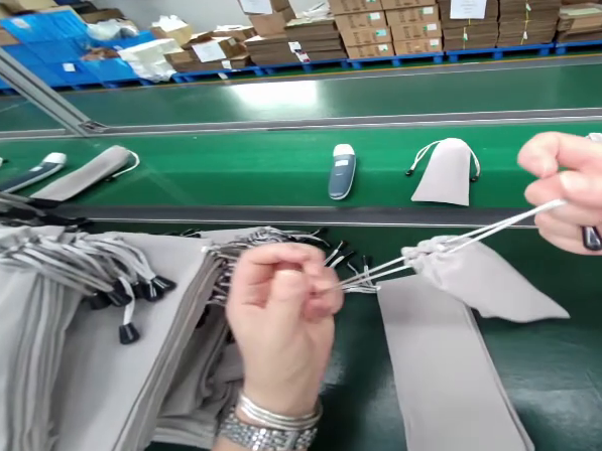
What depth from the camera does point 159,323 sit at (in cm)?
29.8

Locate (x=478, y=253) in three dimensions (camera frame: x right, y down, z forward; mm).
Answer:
(103, 26, 178)

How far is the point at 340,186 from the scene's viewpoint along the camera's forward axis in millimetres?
518

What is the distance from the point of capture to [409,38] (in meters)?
2.505

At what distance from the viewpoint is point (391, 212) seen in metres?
0.460

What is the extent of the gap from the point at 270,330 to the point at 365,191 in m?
0.337

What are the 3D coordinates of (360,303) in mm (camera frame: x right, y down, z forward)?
(66, 112, 378)

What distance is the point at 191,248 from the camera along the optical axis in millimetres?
309

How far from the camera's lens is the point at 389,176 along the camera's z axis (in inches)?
20.54

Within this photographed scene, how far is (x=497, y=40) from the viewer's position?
87.61 inches

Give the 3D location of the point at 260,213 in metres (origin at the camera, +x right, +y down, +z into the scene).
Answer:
(-0.058, -0.028, 0.555)

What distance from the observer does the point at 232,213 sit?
0.576 metres

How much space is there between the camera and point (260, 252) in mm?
254
